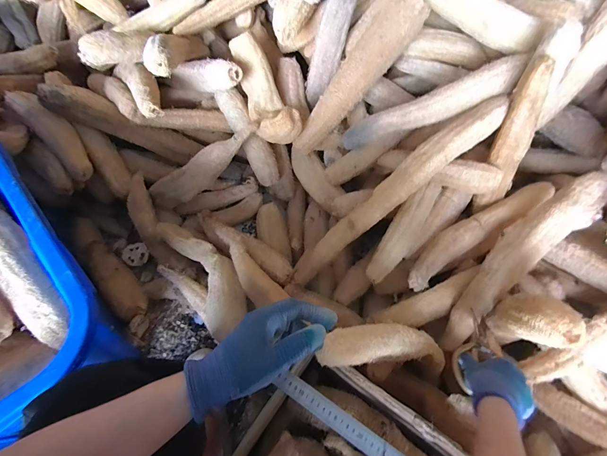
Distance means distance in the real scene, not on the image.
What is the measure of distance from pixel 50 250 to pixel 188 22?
2.378 ft

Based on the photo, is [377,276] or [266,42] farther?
[266,42]

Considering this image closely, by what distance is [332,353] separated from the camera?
450 millimetres

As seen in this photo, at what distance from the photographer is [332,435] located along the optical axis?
19.84 inches

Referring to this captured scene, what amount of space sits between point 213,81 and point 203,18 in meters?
0.220

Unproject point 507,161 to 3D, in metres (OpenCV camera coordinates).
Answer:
(0.418, -0.137, 0.657)

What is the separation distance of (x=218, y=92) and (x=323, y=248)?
519 millimetres

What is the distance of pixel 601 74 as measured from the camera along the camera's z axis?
779 millimetres

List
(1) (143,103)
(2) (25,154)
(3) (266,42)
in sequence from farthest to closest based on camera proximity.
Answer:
1. (3) (266,42)
2. (2) (25,154)
3. (1) (143,103)

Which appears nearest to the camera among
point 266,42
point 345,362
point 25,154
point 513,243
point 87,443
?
point 87,443

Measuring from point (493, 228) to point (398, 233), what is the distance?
0.219 meters

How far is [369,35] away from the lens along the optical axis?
697 mm

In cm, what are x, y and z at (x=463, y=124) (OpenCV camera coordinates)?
(32.2, -20.7, 64.2)

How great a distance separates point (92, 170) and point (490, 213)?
3.127ft

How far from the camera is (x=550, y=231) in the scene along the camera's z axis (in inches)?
23.76

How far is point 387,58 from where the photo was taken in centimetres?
70.6

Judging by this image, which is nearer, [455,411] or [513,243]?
[455,411]

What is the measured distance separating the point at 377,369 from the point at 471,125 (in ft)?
1.675

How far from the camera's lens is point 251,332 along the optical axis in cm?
30.5

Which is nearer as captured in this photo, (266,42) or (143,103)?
(143,103)

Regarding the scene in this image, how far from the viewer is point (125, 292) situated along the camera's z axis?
756 millimetres

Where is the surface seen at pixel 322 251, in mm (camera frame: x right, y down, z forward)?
(43, 54, 734)

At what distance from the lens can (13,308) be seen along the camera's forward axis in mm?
472
